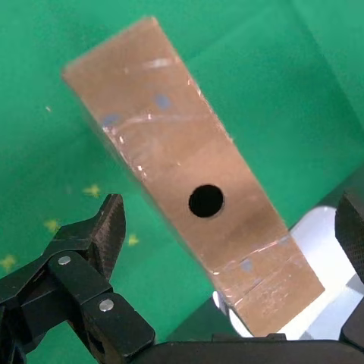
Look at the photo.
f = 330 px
(1) Please estimate the real-world length of the box at (189,183), taking its longest visible dimension.
Solution: 17.2 cm
(2) Can I get the width of the box at (189,183)?
Solution: 5.0 cm
(3) How much distance separates the camera from the box at (189,183)?
Solution: 16.2 cm
